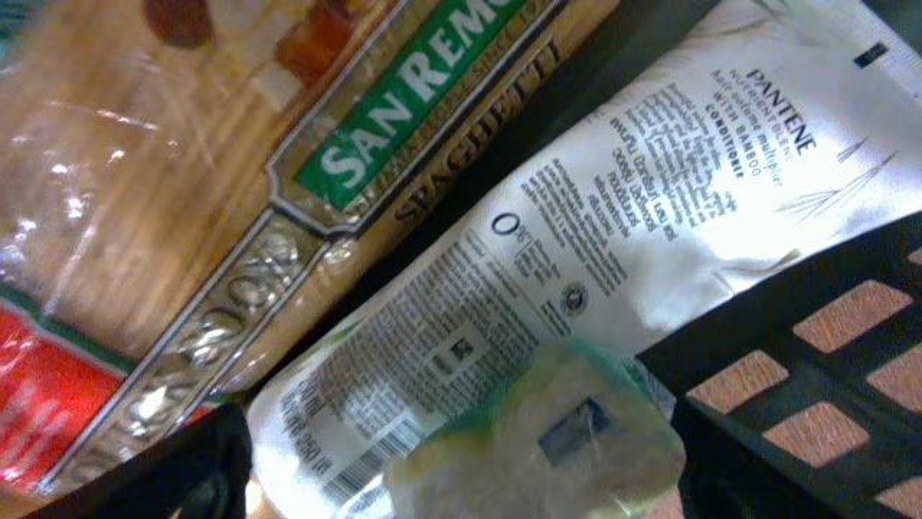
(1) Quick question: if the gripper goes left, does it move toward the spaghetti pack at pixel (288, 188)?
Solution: yes
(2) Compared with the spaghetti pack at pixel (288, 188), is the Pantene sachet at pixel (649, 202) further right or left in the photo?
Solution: right
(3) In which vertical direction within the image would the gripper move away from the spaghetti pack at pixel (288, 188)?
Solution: down
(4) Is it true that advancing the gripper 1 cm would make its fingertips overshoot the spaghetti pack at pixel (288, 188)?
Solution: no
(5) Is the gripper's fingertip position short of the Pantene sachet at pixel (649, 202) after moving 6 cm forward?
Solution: no
